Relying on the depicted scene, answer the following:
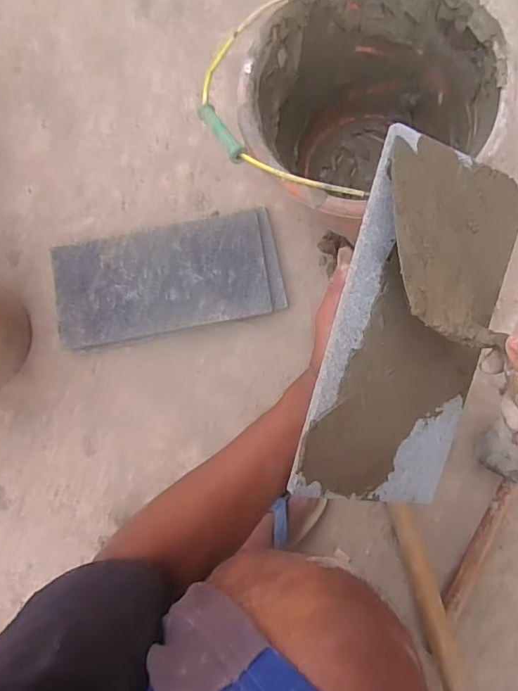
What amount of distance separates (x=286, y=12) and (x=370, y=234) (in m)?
0.32

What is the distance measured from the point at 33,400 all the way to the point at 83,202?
0.998 ft

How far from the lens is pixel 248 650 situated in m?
0.22

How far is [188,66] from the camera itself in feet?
2.51

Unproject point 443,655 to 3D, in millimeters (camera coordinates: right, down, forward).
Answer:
(214, 356, 551)

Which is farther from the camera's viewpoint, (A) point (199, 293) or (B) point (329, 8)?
(A) point (199, 293)

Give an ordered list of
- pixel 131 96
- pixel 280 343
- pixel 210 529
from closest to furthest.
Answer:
pixel 210 529 < pixel 280 343 < pixel 131 96

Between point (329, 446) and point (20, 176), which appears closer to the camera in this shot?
point (329, 446)

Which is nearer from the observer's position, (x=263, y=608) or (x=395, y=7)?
(x=263, y=608)

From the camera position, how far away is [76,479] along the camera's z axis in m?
0.72

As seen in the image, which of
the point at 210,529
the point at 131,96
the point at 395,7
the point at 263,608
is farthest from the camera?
the point at 131,96

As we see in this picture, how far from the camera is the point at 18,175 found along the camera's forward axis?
2.631ft

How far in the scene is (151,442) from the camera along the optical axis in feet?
2.32

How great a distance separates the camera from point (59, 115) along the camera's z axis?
807 millimetres

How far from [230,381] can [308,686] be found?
518 millimetres

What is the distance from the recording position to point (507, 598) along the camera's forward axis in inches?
23.28

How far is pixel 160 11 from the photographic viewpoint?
78.5 cm

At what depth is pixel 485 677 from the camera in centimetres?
58.5

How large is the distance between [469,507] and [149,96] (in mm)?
749

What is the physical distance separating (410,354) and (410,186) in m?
0.14

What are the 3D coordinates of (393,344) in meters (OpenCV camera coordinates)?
(0.112, -0.001, 0.398)

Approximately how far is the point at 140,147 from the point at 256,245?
0.827 feet

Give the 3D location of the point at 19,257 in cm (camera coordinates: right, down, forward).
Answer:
(-35.9, -13.3, 78.4)
